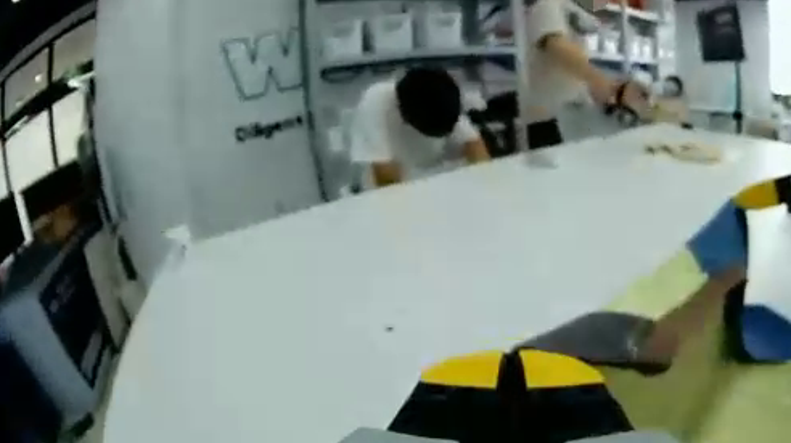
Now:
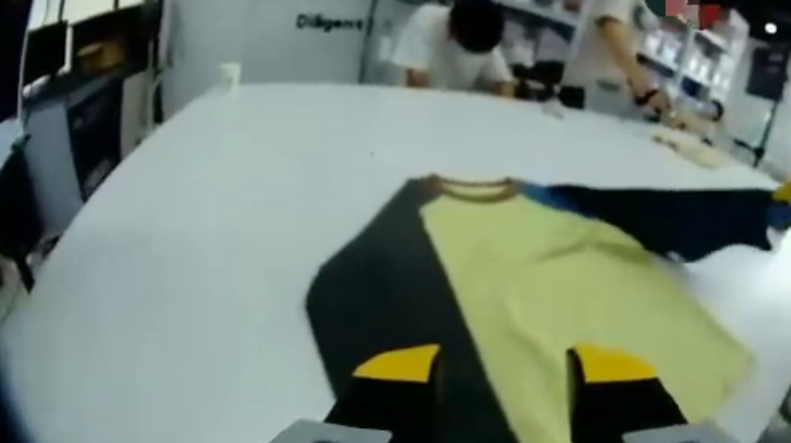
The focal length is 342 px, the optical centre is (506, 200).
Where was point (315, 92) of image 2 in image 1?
[280, 232]
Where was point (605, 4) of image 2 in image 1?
[540, 22]
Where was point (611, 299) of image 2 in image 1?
[745, 413]
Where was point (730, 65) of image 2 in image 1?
[669, 34]
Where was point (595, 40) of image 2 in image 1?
[544, 63]
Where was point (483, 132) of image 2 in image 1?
[489, 228]
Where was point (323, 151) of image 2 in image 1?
[326, 341]
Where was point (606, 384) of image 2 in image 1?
on the gripper
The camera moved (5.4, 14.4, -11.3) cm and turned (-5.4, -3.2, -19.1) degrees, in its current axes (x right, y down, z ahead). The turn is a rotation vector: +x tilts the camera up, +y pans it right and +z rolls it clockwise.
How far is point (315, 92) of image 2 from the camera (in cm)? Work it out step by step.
Same point in image 1: (280, 232)
Lens distortion: too large to triangulate
Depth ≈ 82.5 cm
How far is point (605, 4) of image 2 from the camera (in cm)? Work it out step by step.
Same point in image 1: (540, 22)
Lens distortion: too large to triangulate
Depth ≈ 146.8 cm
